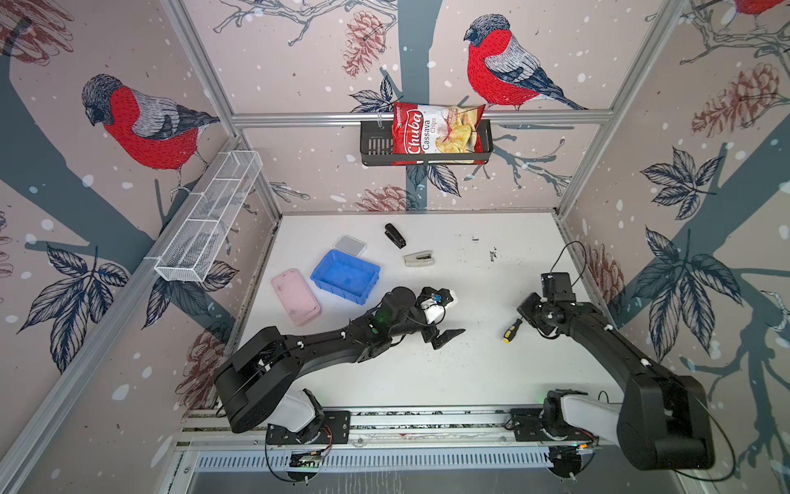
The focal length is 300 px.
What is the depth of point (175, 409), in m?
0.733
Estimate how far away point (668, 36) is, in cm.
76.3
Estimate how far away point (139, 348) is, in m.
0.641
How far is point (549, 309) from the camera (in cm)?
66.8
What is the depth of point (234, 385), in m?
0.441
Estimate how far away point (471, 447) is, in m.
0.725
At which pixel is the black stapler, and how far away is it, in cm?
(391, 231), 112.5 cm
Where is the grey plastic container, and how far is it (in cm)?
(349, 244), 111.2 cm
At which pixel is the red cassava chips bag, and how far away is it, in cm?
(418, 128), 89.0 cm
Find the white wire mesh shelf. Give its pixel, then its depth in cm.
(184, 260), 69.9 cm
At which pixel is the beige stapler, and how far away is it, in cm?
(420, 258), 105.7 cm
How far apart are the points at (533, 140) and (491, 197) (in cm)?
27.0
